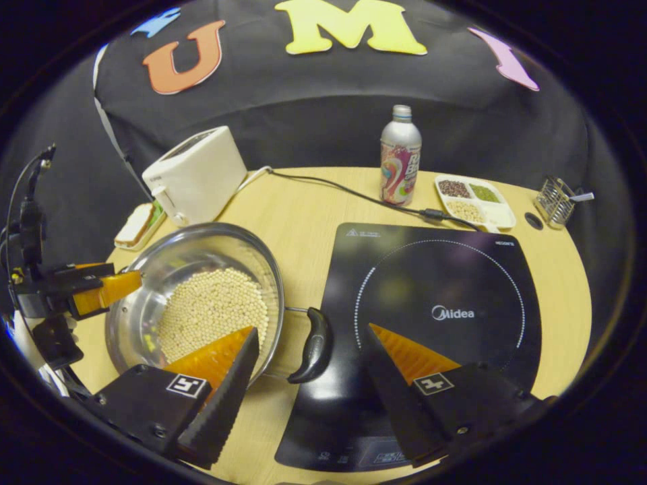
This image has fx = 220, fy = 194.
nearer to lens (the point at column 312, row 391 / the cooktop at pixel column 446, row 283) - the point at column 312, row 391
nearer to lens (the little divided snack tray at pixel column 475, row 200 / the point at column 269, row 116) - the little divided snack tray at pixel column 475, row 200
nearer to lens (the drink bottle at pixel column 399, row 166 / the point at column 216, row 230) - the point at column 216, row 230
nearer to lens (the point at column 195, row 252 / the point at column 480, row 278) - the point at column 480, row 278
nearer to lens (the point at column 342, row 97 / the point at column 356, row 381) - the point at column 356, row 381
